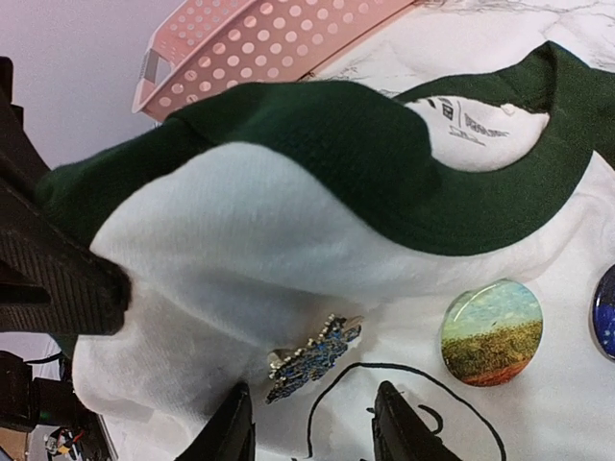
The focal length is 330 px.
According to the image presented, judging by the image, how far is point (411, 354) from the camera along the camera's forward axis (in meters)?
0.135

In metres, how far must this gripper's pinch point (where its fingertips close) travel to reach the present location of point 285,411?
0.077

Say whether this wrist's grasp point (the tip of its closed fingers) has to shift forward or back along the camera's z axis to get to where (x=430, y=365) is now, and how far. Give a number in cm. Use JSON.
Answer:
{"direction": "forward", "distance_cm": 3.5}

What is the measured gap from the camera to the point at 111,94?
38.6 centimetres

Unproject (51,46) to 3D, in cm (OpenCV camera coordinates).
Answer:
(-34.3, -24.3, 29.5)

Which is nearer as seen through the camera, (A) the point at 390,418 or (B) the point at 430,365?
(A) the point at 390,418

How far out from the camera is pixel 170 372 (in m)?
0.067

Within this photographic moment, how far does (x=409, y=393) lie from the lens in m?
0.128

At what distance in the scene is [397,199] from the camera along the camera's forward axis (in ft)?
0.225

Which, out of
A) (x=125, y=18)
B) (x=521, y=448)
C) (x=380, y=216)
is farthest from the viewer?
(x=125, y=18)

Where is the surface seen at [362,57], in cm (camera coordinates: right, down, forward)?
(4.1, -13.2, 22.6)

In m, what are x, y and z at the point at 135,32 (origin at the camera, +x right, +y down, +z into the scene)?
(-0.249, -0.284, 0.368)

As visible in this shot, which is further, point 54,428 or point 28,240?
point 54,428

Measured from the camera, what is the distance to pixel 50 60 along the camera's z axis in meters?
0.303

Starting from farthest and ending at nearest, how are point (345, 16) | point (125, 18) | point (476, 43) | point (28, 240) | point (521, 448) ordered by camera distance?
point (125, 18), point (345, 16), point (476, 43), point (521, 448), point (28, 240)

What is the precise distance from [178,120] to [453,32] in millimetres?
208

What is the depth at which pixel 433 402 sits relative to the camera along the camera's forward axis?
12.0 cm

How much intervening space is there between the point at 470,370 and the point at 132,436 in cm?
27.4

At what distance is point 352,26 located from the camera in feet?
0.730

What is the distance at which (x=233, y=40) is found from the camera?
205mm

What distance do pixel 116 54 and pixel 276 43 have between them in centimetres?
30.9

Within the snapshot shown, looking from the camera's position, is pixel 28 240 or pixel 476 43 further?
pixel 476 43

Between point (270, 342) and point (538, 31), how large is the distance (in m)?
0.235

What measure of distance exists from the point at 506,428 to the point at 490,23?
239 mm

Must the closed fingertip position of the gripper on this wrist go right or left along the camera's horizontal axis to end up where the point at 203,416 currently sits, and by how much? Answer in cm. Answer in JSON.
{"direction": "left", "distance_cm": 3.0}

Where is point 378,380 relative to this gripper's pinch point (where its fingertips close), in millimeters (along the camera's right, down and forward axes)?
(31, 17, 45)

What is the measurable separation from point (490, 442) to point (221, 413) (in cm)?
10.8
